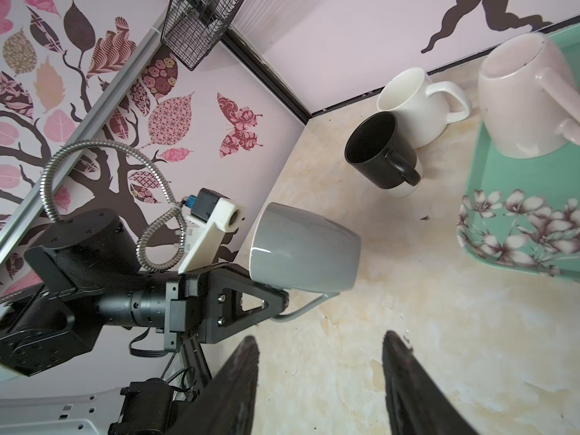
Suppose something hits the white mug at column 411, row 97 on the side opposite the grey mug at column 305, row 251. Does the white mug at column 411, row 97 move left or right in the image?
Left.
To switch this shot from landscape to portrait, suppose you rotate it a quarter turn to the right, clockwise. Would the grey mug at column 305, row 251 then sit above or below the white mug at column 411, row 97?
Above.
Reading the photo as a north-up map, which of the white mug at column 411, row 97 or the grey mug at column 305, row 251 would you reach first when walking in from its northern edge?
The white mug.
